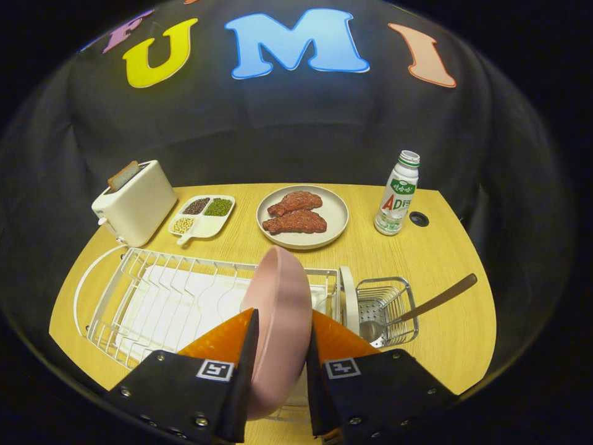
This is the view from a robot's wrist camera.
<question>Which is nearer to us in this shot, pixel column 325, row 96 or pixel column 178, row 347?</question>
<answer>pixel column 178, row 347</answer>
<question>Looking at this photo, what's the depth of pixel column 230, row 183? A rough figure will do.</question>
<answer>650 millimetres</answer>
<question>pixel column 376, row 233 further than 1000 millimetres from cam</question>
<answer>no</answer>
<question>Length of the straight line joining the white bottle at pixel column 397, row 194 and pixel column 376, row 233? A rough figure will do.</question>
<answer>118 millimetres</answer>
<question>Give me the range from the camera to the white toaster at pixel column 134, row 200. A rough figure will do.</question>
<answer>383 millimetres</answer>
